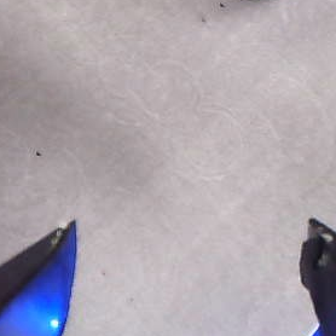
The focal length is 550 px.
Tell me whether point <251, 174> is closer to the camera than point <50, 270>. True or false? Answer: False.
More than 72 centimetres between the camera and point <147, 166>? True or false? Answer: False.
Tell me the depth offset from point <325, 239> to point <327, 127>. Roughly is fine. Write numbers in words. Answer: Thirty-seven centimetres.
Checking: how far is point <288, 13> from my camera right now? Roughly is fine. Write numbers in words. Answer: Fifty-one centimetres.
In this picture, how far from the camera is point <33, 86>? Roughly is fine. Write numbers in words. Answer: Forty-seven centimetres.
